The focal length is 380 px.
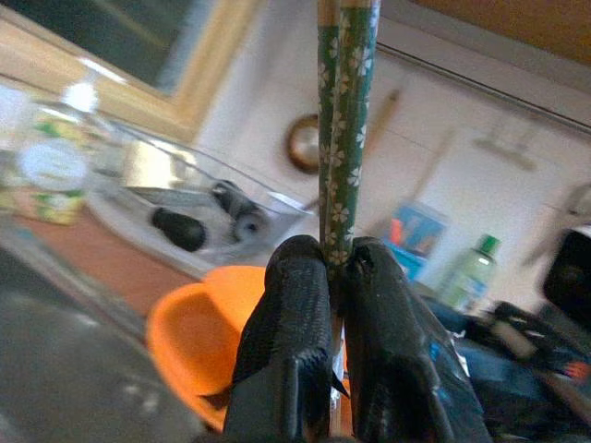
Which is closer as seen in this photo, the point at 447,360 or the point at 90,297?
the point at 447,360

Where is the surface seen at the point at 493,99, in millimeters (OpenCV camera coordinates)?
(393, -254, 748)

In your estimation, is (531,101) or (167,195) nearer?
(167,195)

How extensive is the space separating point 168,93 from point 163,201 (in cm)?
30.2

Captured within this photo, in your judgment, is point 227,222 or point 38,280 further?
point 227,222

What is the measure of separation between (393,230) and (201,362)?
54.2 cm

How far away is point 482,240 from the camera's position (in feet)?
2.35

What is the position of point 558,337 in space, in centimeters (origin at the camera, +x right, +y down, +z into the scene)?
(11.3, 4.9, 16.2)

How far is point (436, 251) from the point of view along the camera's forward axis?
79.0 centimetres

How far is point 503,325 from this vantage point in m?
0.17

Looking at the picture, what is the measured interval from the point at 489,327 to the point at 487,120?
2.273ft

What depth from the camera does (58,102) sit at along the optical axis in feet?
1.27

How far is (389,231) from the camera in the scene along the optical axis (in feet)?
2.47

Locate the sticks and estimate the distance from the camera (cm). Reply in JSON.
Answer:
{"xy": [346, 120], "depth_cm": 6.9}

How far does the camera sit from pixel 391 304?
6.8 cm

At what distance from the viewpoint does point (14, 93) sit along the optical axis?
44.2 centimetres

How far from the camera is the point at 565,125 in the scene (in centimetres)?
70.8

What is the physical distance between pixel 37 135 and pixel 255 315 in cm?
41.4
